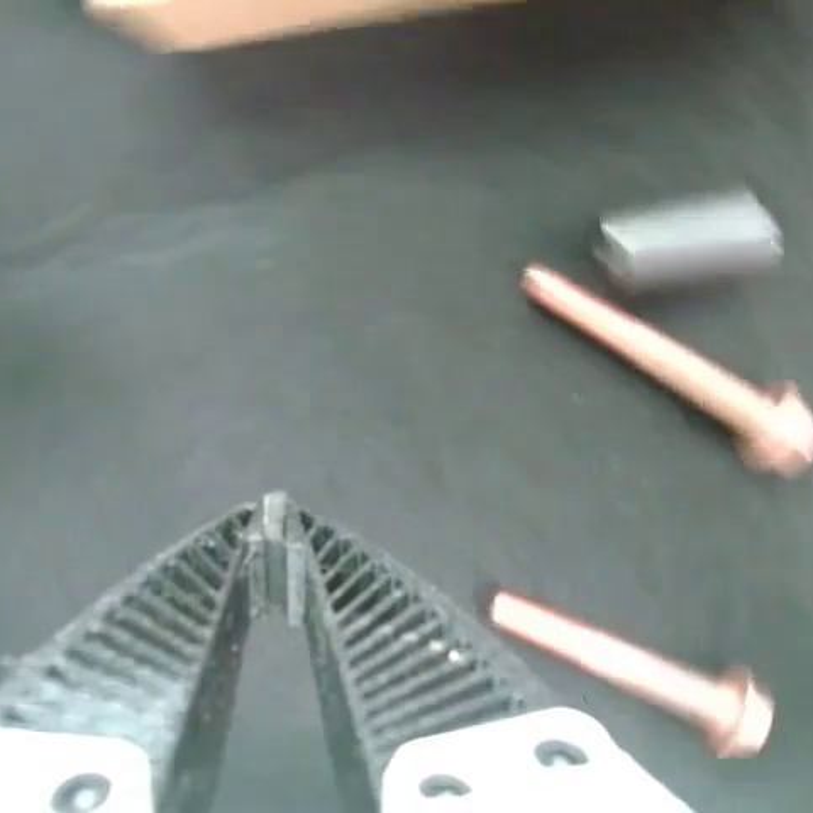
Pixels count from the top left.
**Question:** Set the gripper width for the loose dark sleeve: how wide is it (inches)?
**Answer:** about 0.8 in

**Question:** What's the depth of the loose dark sleeve in this frame (inches)?
**Answer:** about 7.3 in

